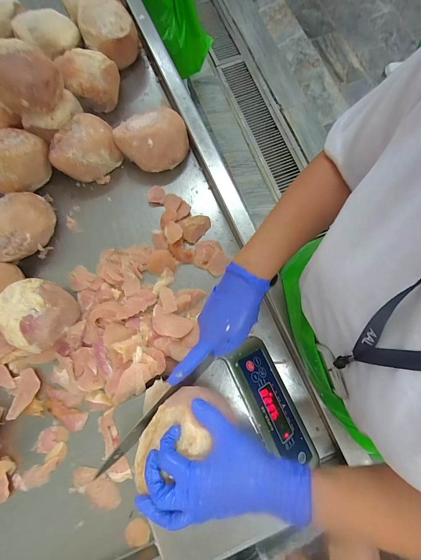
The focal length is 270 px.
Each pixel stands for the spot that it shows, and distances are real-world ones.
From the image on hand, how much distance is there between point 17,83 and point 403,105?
592mm

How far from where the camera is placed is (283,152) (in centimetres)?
155.0

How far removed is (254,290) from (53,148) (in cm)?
52.1

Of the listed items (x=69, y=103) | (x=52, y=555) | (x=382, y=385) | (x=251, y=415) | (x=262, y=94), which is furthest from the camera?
(x=262, y=94)

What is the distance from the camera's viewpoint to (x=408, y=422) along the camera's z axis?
7.87 inches

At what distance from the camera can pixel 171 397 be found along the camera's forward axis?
0.35 metres

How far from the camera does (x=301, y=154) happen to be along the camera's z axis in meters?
1.53

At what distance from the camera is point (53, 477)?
0.49 meters

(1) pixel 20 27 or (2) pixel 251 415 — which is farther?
(1) pixel 20 27

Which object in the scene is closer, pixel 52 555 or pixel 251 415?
pixel 251 415

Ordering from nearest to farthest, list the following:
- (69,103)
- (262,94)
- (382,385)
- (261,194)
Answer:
1. (382,385)
2. (69,103)
3. (261,194)
4. (262,94)

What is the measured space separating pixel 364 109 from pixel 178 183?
39.1 cm

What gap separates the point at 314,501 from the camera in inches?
10.01

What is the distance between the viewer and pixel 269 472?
27.4cm

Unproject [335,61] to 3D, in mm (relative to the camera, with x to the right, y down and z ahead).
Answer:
(781, -1372, 1642)

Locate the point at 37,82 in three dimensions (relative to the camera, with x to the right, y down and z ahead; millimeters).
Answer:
(-307, -351, 473)

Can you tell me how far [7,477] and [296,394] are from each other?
0.54 meters

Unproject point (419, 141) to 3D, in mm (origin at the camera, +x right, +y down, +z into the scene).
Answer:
(150, -99, 189)

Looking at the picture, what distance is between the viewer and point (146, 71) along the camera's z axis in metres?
0.67

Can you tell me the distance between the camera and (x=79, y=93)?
59.3cm

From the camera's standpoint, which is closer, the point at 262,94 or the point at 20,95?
the point at 20,95

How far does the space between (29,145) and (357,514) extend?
734 mm

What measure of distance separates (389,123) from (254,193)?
129.2cm
